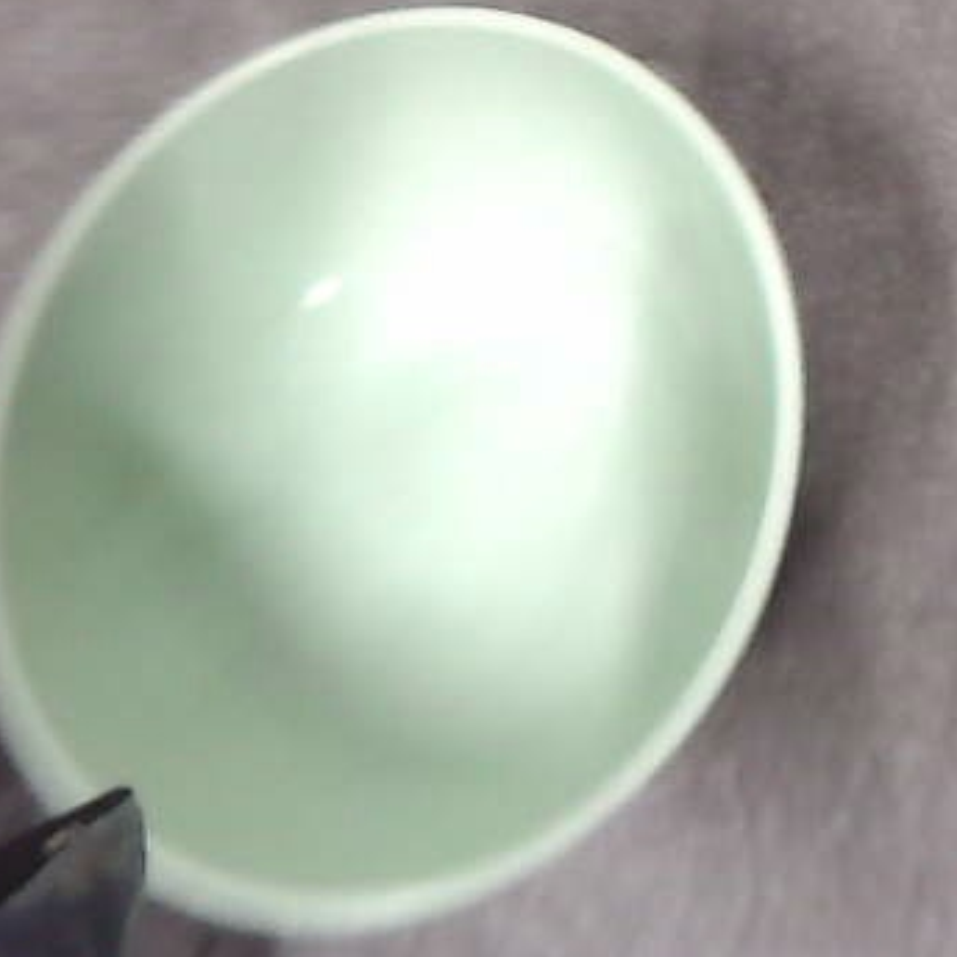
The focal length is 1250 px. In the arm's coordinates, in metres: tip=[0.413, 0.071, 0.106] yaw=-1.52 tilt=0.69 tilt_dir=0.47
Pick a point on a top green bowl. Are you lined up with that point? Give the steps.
Top green bowl: pixel (382, 465)
Where the gripper would land if it went straight down: (742, 853)
Error right in the picture: about -0.068 m
Error up in the picture: about 0.075 m
Picture right, in the arm's axes = (cos(yaw), sin(yaw)) = (cos(-1.52), sin(-1.52)) = (0.051, -0.999)
Picture up, in the arm's axes = (-sin(yaw), cos(yaw)) = (0.999, 0.051)
Move = error right * picture right + error up * picture up = -0.068 * (0.051, -0.999) + 0.075 * (0.999, 0.051) = (0.071, 0.072) m
Goal = tip + move = (0.413, 0.071) + (0.071, 0.072) = (0.484, 0.143) m
Distance to move = sqrt(0.071^2 + 0.072^2) = 0.101 m
Lined up (within 0.02 m)? 0.101 >= 0.02, so no
